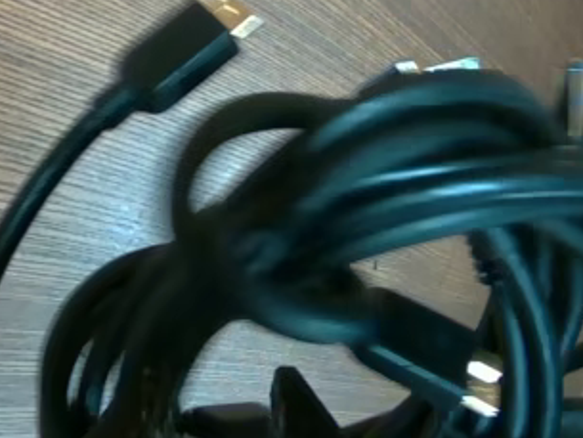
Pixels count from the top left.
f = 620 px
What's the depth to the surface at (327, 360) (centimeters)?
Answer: The surface at (327, 360) sits about 39.9cm away.
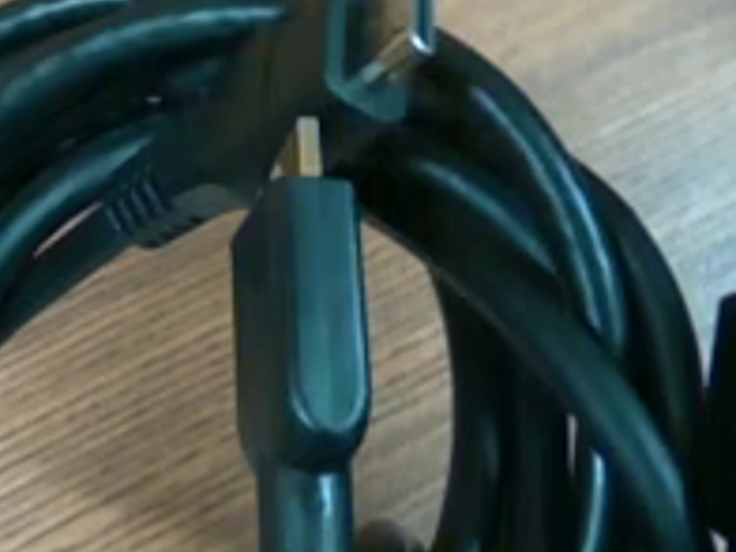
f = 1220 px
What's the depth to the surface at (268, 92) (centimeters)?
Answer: The surface at (268, 92) sits about 11.4cm away.
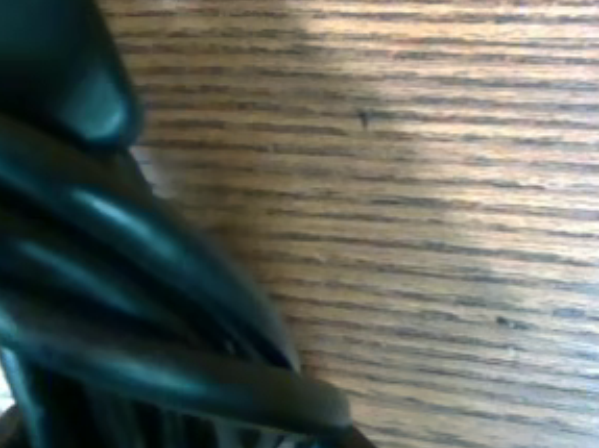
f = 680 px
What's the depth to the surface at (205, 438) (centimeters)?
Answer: The surface at (205, 438) sits about 8.9cm away.
